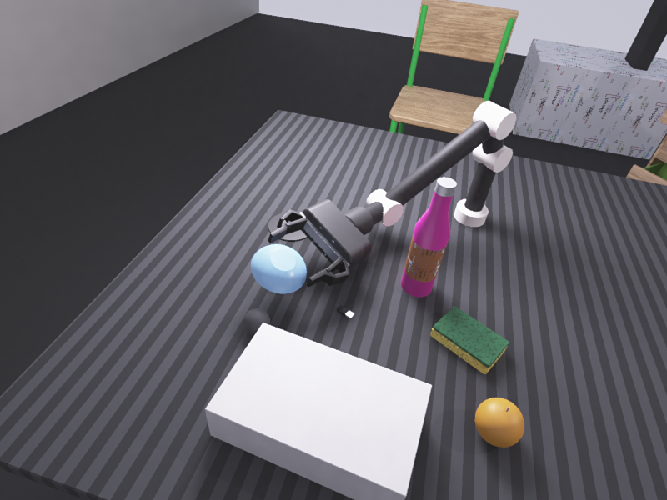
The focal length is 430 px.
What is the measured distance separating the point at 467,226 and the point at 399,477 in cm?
63.0

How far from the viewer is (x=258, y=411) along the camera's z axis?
53.0 centimetres

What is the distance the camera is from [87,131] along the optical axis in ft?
8.100

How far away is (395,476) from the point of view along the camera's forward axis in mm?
484

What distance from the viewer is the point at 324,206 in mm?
787

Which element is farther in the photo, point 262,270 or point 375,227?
point 375,227

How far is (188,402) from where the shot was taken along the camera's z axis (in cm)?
60.4

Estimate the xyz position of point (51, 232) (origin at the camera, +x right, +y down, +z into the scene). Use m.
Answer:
(-1.182, -0.072, 1.788)

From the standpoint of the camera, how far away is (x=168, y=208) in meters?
1.978

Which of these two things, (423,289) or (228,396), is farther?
(423,289)

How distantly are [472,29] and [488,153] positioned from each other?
1355mm

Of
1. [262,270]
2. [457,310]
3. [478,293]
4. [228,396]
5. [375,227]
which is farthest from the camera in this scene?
[375,227]

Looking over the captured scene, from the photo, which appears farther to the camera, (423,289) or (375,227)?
(375,227)

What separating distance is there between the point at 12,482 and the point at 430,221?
121.7 centimetres

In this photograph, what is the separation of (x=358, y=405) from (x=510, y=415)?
0.205 metres

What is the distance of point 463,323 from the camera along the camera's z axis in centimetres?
72.2

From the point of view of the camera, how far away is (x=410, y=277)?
77.7 cm

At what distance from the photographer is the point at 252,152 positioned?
1.157 m

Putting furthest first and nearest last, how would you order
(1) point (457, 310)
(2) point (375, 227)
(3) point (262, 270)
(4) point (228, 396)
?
1. (2) point (375, 227)
2. (1) point (457, 310)
3. (3) point (262, 270)
4. (4) point (228, 396)

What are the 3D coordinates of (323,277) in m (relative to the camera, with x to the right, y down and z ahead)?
(-0.018, 0.046, 0.721)

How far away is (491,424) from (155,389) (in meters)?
0.468

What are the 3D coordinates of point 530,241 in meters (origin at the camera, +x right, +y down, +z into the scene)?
(0.441, -0.020, 0.955)

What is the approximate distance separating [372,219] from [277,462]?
454 mm
